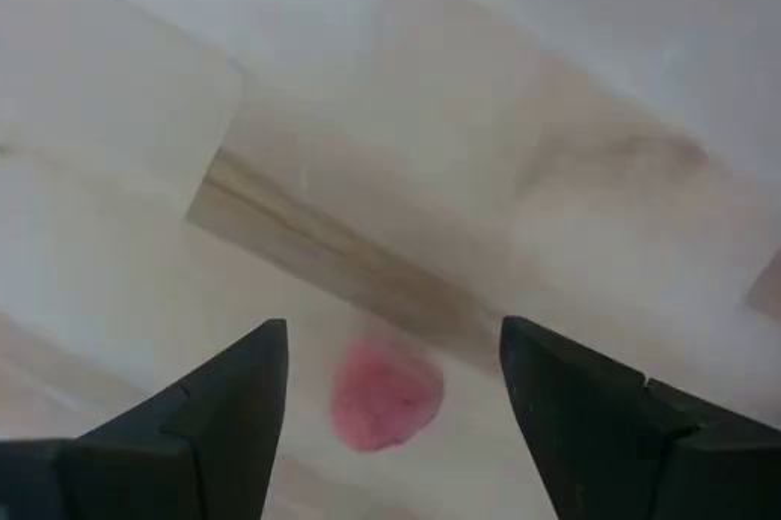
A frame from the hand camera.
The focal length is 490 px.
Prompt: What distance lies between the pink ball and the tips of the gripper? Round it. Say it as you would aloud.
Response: Five centimetres.

